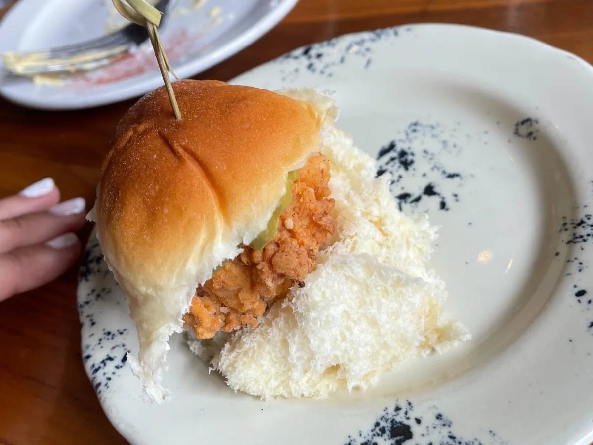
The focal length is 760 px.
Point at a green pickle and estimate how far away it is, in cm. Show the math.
Position in the image: (276, 213)
Opposite edges: (257, 249), (298, 170)
Apparent size = sqrt((298 - 257)^2 + (249 - 170)^2) = 89 px
Physical size: about 2.5 cm
Depth = focal length * physical size / apparent size = 760 * 2.5 / 89 = 21.3 cm
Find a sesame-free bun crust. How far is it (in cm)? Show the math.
Position in the image: (191, 194)
Opposite edges: (132, 365), (251, 87)
Apparent size = sqrt((251 - 132)^2 + (365 - 87)^2) = 302 px
Physical size: about 8.2 cm
Depth = focal length * physical size / apparent size = 760 * 8.2 / 302 = 20.6 cm
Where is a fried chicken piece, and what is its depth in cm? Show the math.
Position in the image: (271, 261)
Opposite edges: (201, 337), (328, 161)
Apparent size = sqrt((328 - 201)^2 + (337 - 161)^2) = 217 px
Physical size: about 6.3 cm
Depth = focal length * physical size / apparent size = 760 * 6.3 / 217 = 22.1 cm
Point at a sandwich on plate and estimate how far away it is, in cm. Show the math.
Position in the image: (264, 243)
Opposite edges: (113, 139), (421, 356)
Apparent size = sqrt((421 - 113)^2 + (356 - 139)^2) = 377 px
Physical size: about 10.9 cm
Depth = focal length * physical size / apparent size = 760 * 10.9 / 377 = 22.0 cm
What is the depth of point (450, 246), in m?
0.253
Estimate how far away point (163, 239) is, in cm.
20.2
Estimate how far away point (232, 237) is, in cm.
20.6
